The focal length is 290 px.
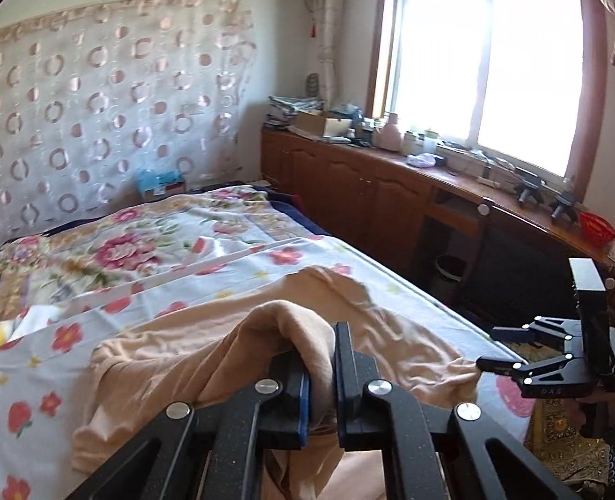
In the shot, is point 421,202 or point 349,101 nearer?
point 421,202

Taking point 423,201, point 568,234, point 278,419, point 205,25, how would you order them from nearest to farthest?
point 278,419 → point 568,234 → point 423,201 → point 205,25

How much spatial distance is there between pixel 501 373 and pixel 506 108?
164.9cm

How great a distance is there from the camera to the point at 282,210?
4.373ft

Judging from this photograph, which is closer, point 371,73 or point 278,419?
point 278,419

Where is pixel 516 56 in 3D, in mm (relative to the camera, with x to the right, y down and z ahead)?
(1144, -1113, 1026)

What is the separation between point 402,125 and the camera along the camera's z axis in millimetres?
1606

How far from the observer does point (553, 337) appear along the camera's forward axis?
0.218 m

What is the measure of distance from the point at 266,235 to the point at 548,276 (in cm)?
98.2

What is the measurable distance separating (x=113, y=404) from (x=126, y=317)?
163 millimetres

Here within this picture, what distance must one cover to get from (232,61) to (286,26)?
57.1 cm

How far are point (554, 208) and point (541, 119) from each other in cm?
51.7

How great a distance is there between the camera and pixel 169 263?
2.927ft

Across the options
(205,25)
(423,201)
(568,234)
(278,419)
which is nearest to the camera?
(278,419)

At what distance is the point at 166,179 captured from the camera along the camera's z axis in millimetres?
1752

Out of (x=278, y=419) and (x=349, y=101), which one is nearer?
(x=278, y=419)

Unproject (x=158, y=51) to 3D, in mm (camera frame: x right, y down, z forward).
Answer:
(-997, -1307, 1383)

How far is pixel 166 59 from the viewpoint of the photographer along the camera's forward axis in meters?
1.452

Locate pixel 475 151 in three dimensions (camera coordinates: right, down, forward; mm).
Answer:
(965, -586, 1408)

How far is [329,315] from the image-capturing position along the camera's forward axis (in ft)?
1.179

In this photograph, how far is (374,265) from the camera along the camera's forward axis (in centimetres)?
48.7

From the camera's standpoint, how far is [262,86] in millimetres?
1995

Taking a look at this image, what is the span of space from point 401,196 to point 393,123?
0.535 metres
